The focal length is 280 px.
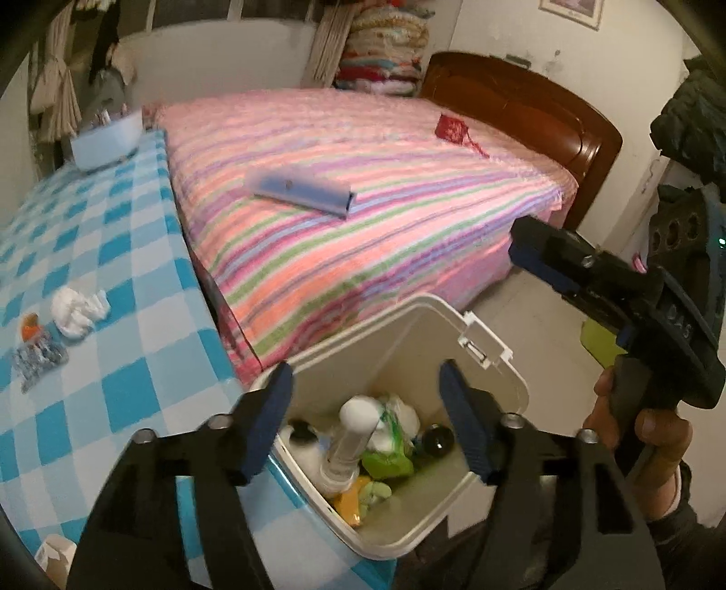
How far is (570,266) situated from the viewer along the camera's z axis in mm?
94

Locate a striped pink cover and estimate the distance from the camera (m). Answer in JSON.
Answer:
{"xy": [386, 226], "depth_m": 0.369}

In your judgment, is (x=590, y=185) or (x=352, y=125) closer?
(x=352, y=125)

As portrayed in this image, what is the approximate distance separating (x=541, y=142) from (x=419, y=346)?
1.903 metres

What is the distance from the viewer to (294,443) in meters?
0.252

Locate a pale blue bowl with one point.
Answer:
(106, 143)

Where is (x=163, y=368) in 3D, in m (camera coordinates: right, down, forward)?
(-0.167, 0.058, 0.183)

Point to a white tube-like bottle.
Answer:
(354, 427)

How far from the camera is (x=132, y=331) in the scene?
195mm

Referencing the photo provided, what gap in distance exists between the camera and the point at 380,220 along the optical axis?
374mm

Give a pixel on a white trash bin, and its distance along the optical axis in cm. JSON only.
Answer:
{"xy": [499, 376], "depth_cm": 25.0}

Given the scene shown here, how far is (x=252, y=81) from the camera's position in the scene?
73.07 inches

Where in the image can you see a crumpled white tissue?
(76, 311)

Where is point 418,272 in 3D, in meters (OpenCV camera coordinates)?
(0.082, -0.040, 0.422)

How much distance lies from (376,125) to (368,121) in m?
0.041

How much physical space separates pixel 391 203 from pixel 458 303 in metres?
0.392

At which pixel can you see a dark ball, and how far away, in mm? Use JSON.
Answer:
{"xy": [438, 440], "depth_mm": 292}

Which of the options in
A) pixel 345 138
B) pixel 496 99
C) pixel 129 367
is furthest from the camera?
pixel 496 99

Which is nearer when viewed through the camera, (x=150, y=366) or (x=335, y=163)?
(x=150, y=366)

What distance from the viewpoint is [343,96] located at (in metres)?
1.191

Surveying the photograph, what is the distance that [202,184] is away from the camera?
390mm

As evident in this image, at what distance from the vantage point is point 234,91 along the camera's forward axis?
182.7 centimetres

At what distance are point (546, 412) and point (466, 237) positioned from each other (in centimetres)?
65.8
